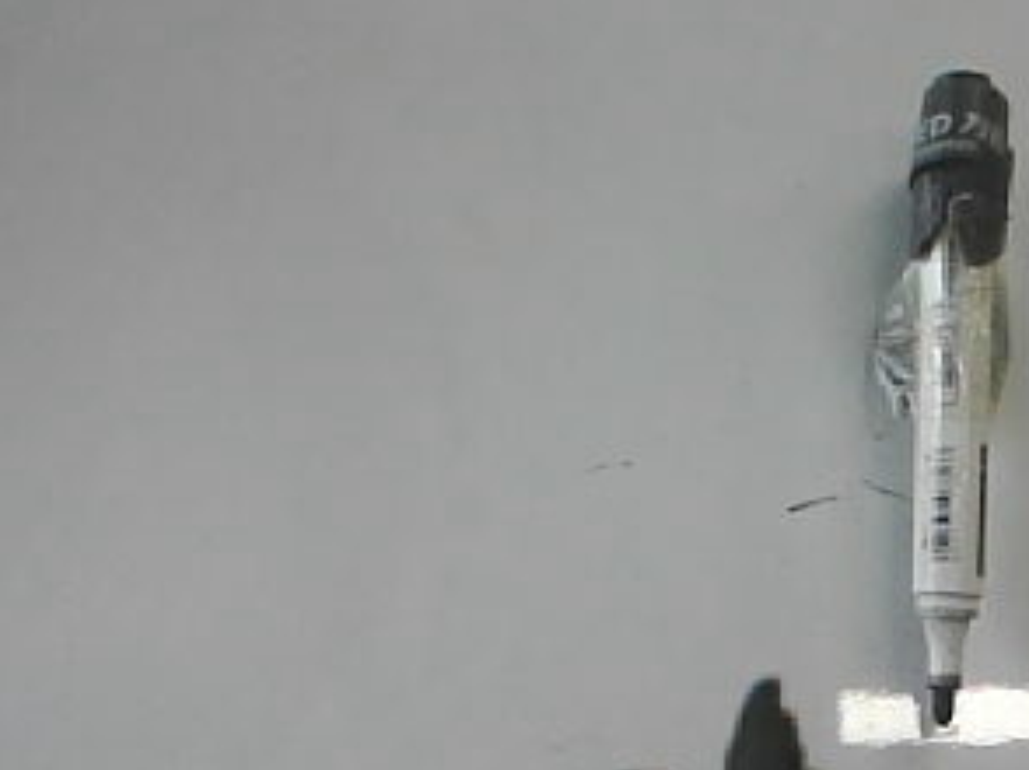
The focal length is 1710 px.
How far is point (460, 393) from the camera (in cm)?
38.2
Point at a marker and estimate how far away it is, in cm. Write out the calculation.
Location: (939, 355)
Edges: (934, 712), (947, 75)
Apparent span = √((947 − 934)² + (712 − 75)²) = 637 px
True span ≈ 13.4 cm
Distance = focal length × true span / apparent span = 1710 × 13.4 / 637 = 36.0 cm
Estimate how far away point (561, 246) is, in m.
0.389
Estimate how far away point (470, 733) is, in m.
0.367
